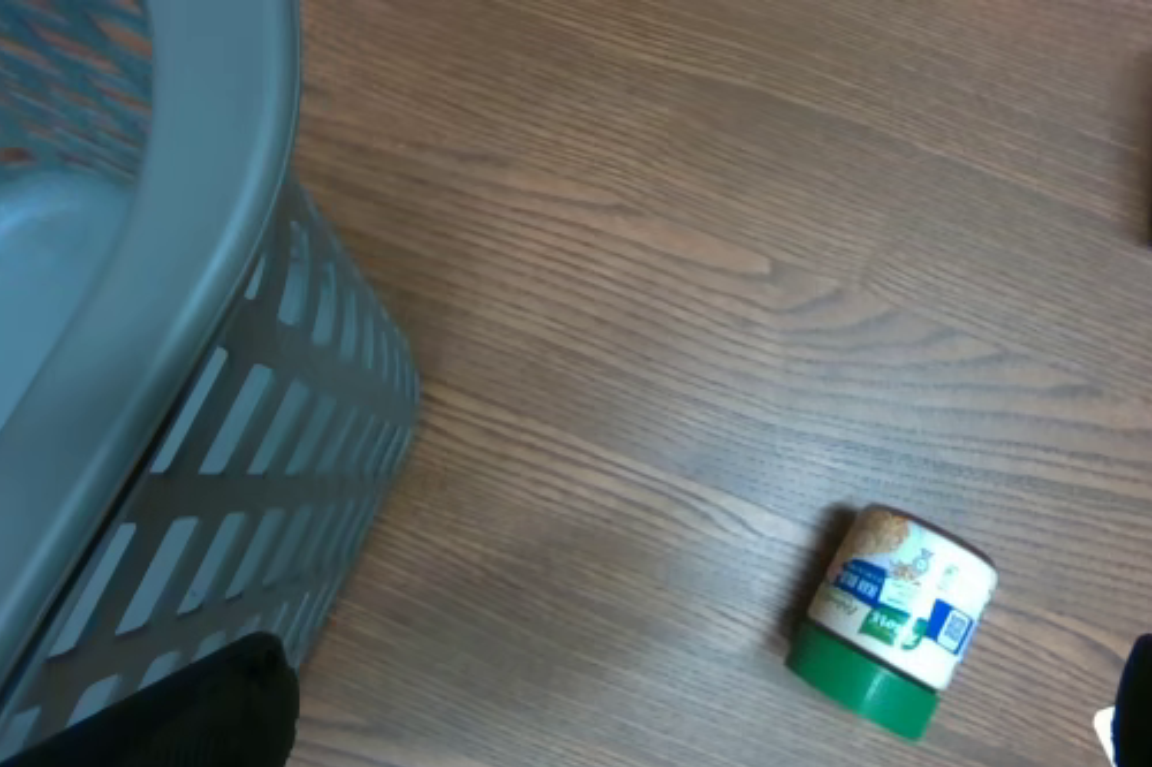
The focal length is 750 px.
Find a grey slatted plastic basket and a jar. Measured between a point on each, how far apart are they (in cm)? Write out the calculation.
Grey slatted plastic basket: pixel (173, 378), depth ≈ 9.9 cm
Jar: pixel (885, 632), depth ≈ 30.6 cm
Offset across the image ≈ 18.0 cm
Depth offset = 30.6 - 9.9 = 20.7 cm
Total distance = √(offset across the image² + depth offset²) = √(18.0² + 20.7²) = 27.4 cm
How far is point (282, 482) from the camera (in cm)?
20.2
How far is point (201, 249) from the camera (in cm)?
9.7
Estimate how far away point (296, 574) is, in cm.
24.8
